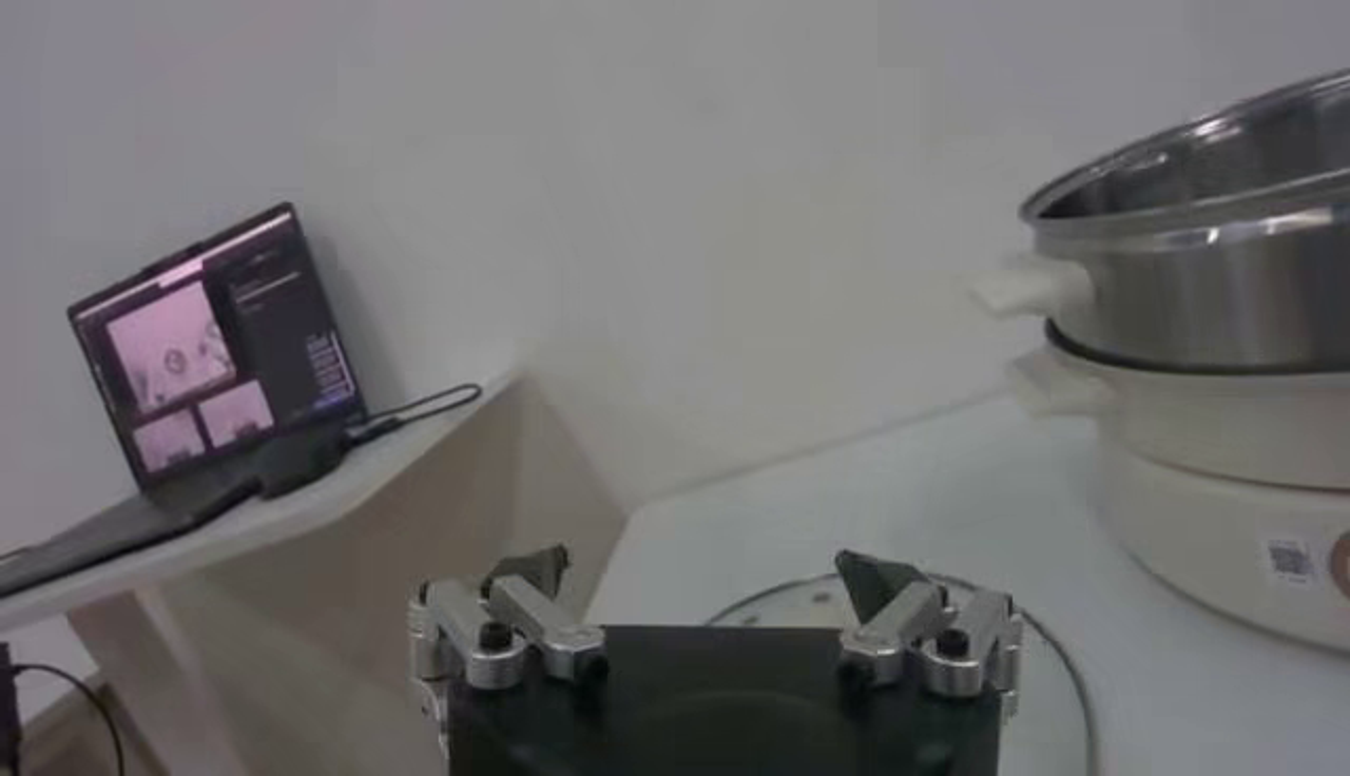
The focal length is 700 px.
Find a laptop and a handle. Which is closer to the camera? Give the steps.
Laptop: pixel (207, 338), depth ≈ 84.4 cm
Handle: pixel (1034, 287), depth ≈ 35.0 cm
Comparison: 35.0 < 84.4
Closer to the camera: handle
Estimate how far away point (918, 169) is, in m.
0.66
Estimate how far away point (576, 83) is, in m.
0.70
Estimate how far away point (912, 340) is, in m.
0.71
